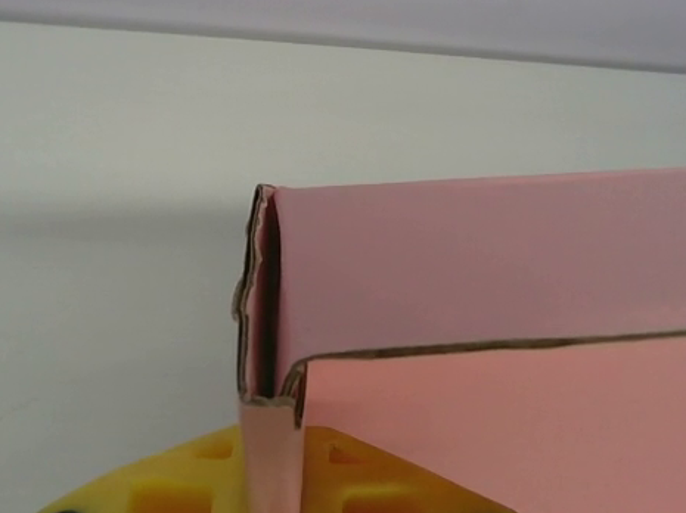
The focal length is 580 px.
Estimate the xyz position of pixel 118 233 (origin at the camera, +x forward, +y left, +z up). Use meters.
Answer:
(0.314, 0.126, 0.013)

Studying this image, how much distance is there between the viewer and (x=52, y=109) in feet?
1.197

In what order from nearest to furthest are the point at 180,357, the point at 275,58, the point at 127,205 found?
the point at 180,357, the point at 127,205, the point at 275,58

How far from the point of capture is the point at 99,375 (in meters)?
0.260

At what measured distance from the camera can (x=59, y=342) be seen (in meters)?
0.265

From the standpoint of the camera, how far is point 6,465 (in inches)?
8.88

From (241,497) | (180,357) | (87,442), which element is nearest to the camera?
(241,497)

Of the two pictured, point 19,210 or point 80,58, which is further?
point 80,58

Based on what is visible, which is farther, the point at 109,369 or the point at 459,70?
the point at 459,70

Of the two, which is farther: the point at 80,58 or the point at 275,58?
the point at 275,58

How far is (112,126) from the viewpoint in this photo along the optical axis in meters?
0.369

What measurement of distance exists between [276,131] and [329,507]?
0.355 metres

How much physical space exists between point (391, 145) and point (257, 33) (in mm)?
170

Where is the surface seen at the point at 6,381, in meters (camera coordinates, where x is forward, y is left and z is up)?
(0.247, 0.151, -0.056)

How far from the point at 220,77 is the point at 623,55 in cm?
42.4

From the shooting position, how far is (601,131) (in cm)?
49.3

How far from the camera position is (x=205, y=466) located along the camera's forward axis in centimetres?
7.6

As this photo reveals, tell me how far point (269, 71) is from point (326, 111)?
6.1 centimetres

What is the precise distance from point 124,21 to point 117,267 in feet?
0.833

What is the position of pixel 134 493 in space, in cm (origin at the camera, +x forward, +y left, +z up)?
(7.0, 2.6, -2.9)

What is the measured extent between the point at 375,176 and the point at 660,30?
0.393 meters

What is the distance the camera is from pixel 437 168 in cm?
41.5

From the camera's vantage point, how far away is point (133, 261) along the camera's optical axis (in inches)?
11.99
